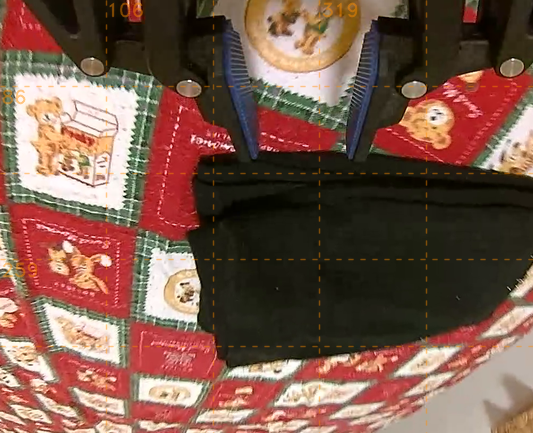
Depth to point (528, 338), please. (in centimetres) Point (528, 338) sits 98.9 cm from the camera.
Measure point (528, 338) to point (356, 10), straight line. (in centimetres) The estimated distance from point (356, 10) to point (528, 338) is 146.8 cm.
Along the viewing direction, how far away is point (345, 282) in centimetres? Point (345, 282) sits 19.5 cm from the camera.
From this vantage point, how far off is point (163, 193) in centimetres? The camera depth at point (163, 193) is 18.3 cm.
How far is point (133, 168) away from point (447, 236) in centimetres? The straight-line distance between point (133, 168) and point (447, 236) is 18.9 cm.
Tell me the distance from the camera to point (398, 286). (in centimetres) The depth of point (398, 286) is 20.7 cm.
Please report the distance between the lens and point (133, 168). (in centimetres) The estimated depth of point (133, 168) from the camera is 17.1 cm.
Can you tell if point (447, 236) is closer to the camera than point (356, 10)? no
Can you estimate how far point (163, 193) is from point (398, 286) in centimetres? The real-world distance between point (398, 286) and point (163, 193) is approximately 16.0 cm.
